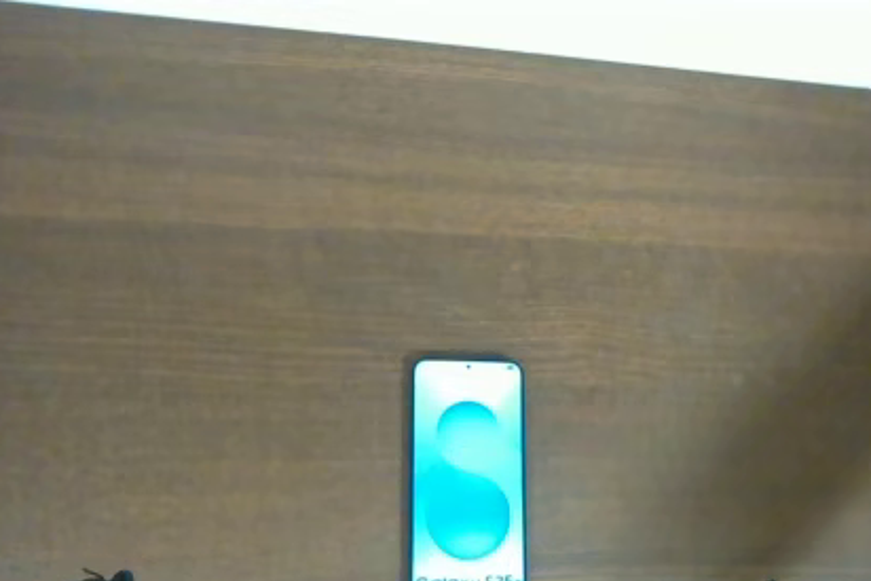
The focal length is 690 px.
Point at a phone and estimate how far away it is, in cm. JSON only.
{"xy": [470, 495], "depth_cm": 44.6}
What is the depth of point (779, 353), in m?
0.52
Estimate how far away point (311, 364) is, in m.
0.45
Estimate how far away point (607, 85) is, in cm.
53.0
